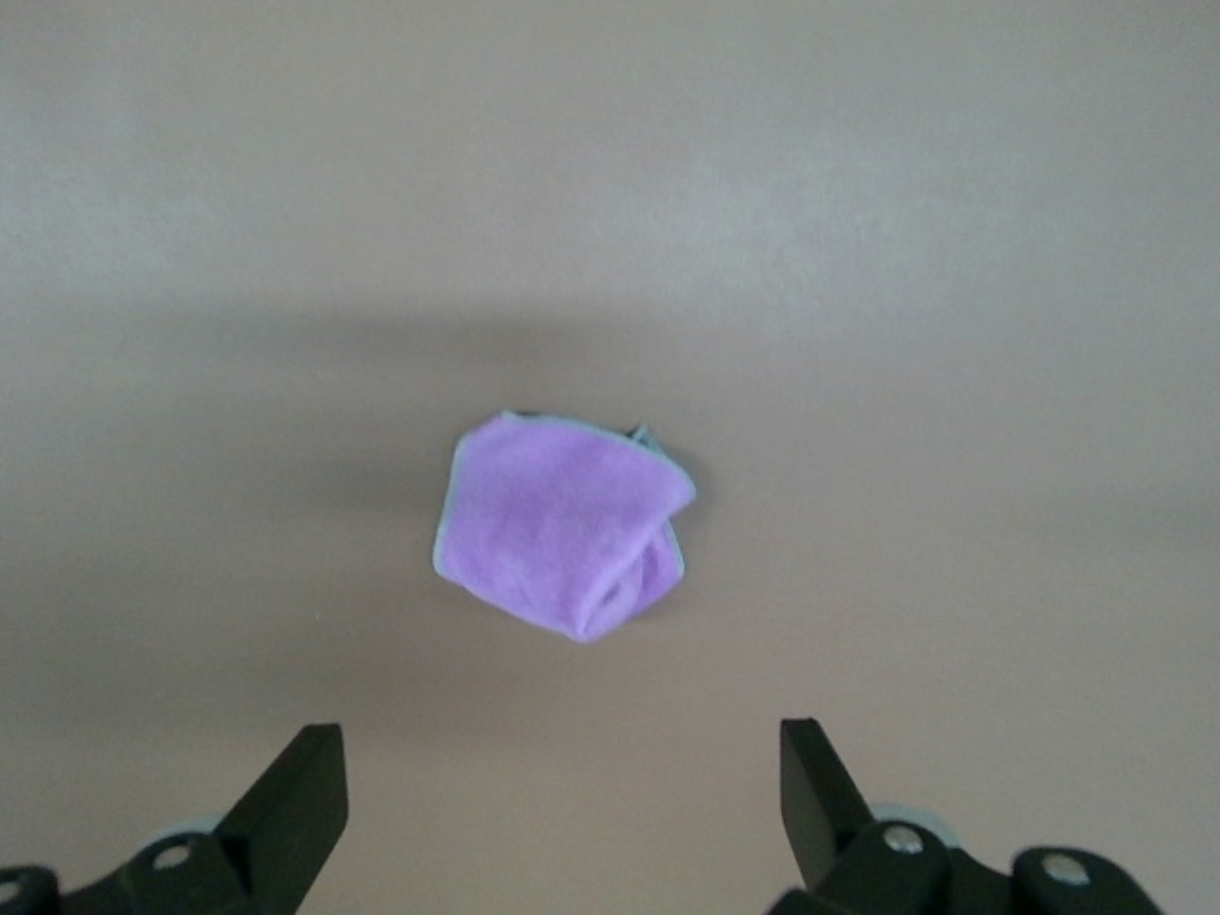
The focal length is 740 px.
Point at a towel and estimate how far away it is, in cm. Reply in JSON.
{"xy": [557, 532], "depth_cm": 48.0}
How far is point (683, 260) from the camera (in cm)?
46.0
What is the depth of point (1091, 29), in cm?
42.1
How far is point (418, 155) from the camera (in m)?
0.449
